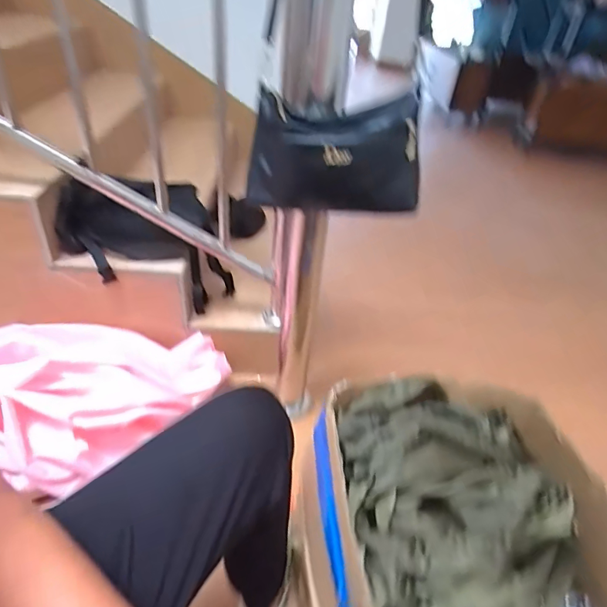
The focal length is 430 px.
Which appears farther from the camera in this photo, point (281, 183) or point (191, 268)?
point (191, 268)

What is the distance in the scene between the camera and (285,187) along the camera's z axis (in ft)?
2.206

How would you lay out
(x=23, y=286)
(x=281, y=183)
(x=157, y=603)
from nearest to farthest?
(x=157, y=603) → (x=281, y=183) → (x=23, y=286)

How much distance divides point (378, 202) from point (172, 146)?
1387 millimetres

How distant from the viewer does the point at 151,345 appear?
1018mm

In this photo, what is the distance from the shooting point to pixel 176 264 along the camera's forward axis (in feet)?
3.284

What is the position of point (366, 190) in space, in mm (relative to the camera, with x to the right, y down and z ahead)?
(93, -168, 646)

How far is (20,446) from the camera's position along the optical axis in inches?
31.34

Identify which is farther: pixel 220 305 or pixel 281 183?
pixel 220 305

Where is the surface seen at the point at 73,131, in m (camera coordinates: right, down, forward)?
(-0.815, -0.610, 1.543)

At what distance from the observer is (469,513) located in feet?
1.957

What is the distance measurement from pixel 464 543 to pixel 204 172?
5.508ft

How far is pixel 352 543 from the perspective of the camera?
1.779 ft

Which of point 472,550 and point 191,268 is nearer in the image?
point 472,550

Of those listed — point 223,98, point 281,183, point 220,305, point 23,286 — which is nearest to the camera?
point 281,183

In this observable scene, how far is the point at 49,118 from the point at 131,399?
117.9 cm

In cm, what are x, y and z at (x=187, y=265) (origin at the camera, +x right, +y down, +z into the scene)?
(-27.0, -8.8, 101.6)

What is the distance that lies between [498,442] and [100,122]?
5.149 ft

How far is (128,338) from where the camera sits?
40.37 inches

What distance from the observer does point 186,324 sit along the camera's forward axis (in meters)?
1.084

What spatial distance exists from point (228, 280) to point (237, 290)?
0.145ft

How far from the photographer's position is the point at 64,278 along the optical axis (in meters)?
0.975

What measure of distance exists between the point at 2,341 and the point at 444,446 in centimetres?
92.5
